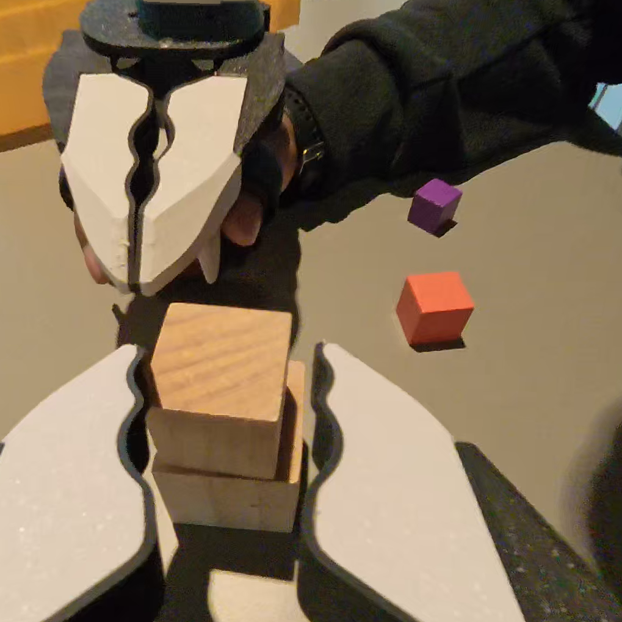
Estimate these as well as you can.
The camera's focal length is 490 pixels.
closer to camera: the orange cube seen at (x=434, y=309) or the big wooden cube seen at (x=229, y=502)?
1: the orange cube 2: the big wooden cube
2
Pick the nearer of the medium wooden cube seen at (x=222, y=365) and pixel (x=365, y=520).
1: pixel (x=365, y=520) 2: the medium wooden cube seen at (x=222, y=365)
1
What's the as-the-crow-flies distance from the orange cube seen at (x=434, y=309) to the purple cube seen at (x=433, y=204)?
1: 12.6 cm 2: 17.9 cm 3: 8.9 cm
3
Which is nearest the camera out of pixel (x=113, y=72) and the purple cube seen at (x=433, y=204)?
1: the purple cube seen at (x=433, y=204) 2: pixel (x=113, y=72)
2
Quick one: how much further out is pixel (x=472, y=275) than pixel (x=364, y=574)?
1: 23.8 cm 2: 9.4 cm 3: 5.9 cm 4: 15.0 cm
1
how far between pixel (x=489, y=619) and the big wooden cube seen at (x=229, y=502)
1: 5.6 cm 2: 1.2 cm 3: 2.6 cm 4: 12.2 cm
4
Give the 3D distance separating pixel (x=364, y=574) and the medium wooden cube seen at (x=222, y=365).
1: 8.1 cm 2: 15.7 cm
1
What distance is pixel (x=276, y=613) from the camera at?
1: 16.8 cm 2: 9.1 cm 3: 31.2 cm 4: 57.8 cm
1
